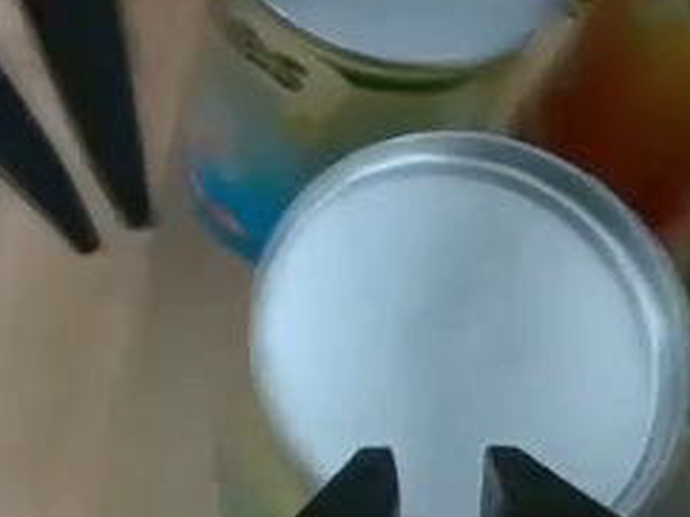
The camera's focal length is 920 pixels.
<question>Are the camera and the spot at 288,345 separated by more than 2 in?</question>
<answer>Yes</answer>
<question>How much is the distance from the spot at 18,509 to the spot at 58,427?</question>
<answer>Approximately 3.4 cm</answer>
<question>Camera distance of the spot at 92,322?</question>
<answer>Approximately 37.3 cm</answer>
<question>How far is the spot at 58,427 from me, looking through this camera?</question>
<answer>Approximately 35.4 cm</answer>
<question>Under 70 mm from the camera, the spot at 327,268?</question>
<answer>No</answer>
